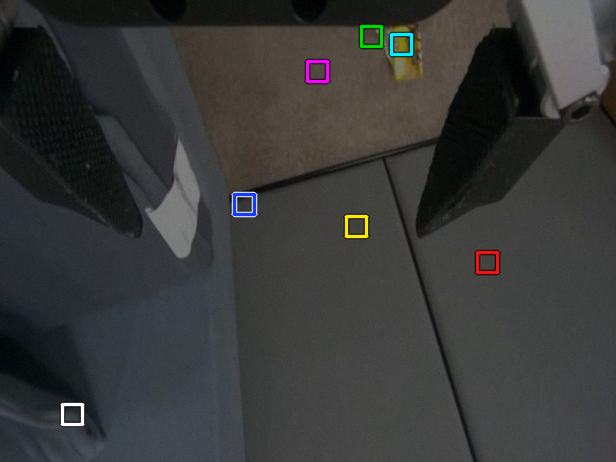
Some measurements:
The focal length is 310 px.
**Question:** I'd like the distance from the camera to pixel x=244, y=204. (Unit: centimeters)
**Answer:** Close to 80.9 centimeters.

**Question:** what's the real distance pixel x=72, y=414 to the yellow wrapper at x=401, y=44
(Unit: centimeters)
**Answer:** I get 71.8 centimeters.

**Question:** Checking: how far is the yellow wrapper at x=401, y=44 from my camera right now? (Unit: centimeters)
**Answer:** It's roughly 60.9 centimeters from the lens.

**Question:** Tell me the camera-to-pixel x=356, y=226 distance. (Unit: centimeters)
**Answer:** Its depth is about 74.7 centimeters.

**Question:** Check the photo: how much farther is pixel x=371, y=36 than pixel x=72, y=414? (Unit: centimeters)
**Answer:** Around 16.8 centimeters deeper.

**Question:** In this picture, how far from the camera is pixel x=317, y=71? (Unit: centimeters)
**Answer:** It's roughly 63.5 centimeters from the lens.

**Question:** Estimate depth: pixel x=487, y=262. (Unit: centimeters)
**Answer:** 67.7 centimeters, roughly.

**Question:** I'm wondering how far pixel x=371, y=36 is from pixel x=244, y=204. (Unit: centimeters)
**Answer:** I'd say 42.3 centimeters.

